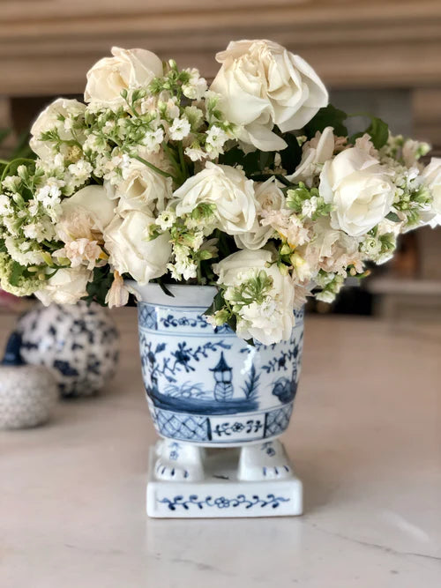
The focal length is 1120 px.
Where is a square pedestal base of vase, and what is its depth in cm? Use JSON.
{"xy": [222, 491], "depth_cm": 99.1}
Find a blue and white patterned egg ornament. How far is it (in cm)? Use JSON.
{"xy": [71, 345], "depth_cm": 133.1}
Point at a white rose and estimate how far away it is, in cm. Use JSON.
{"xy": [266, 91], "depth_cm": 87.1}
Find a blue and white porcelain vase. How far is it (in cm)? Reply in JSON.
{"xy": [216, 411], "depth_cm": 97.9}
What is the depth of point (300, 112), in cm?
89.9
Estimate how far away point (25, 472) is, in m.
1.113
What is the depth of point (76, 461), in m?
1.145
